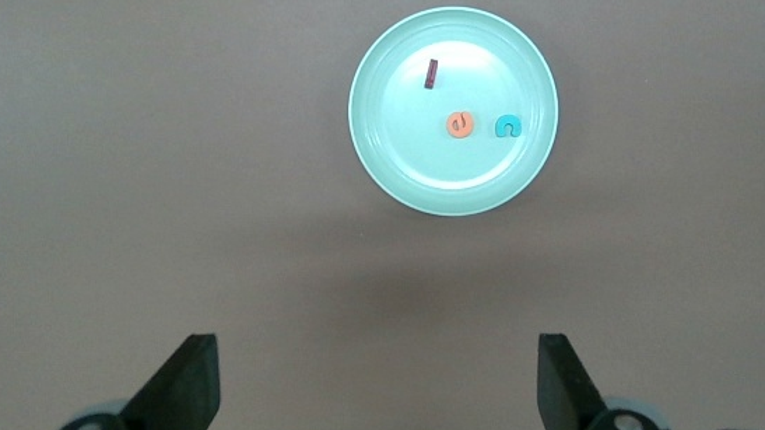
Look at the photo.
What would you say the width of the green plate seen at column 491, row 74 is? It's about 20 cm across.
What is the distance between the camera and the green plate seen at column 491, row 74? Roughly 53 cm.
